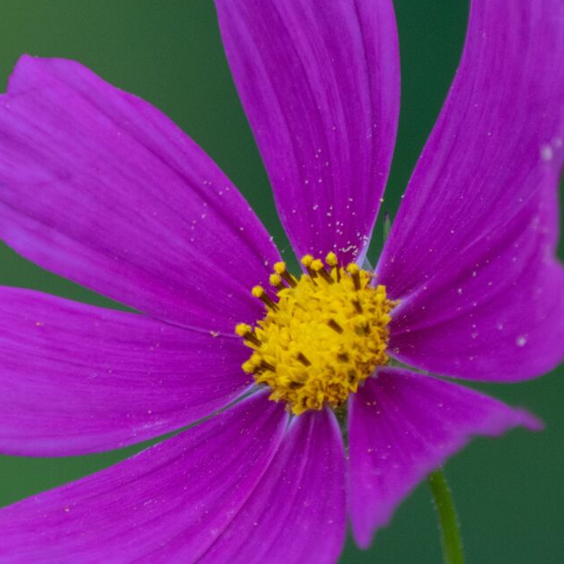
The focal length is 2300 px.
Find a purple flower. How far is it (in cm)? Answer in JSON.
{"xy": [225, 295], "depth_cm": 21.4}
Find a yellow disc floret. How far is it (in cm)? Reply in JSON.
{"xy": [317, 332], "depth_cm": 20.7}
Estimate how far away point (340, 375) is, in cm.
20.6
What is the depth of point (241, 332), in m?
0.212
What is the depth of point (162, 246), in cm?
20.9
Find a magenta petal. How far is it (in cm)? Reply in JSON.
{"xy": [493, 191], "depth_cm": 19.7}
